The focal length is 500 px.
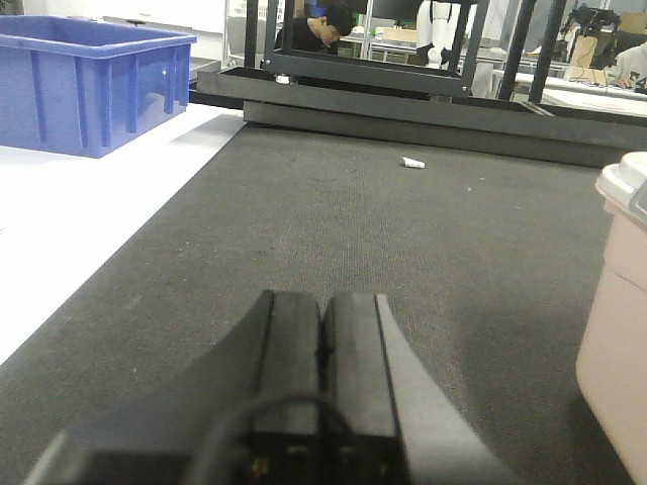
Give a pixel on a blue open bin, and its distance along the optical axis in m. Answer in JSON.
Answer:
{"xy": [86, 86], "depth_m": 0.698}

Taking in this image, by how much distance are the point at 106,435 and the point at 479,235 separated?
556mm

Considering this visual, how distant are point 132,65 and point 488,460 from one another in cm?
81.5

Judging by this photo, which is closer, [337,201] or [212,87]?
[337,201]

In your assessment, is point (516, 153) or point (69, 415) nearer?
point (69, 415)

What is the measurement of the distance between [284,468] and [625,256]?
0.270 metres

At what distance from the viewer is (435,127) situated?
3.061 ft

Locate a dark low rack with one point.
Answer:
(404, 91)

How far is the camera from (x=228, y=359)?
0.085 meters

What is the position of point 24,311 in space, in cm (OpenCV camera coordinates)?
(-20.2, 6.6, 35.3)

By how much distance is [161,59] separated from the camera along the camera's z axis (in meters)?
0.855

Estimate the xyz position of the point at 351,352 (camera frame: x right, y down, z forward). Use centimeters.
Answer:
(0.8, 2.4, 8.9)

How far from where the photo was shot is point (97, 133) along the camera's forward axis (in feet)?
2.431

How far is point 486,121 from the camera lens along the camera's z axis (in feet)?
2.981

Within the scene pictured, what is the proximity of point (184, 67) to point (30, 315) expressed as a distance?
681 millimetres

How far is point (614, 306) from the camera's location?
282 millimetres

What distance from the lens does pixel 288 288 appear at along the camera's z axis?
1.390ft

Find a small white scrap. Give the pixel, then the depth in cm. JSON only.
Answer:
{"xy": [412, 162], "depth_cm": 82.2}

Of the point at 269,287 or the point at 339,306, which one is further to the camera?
the point at 269,287

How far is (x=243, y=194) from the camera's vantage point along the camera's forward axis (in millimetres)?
626
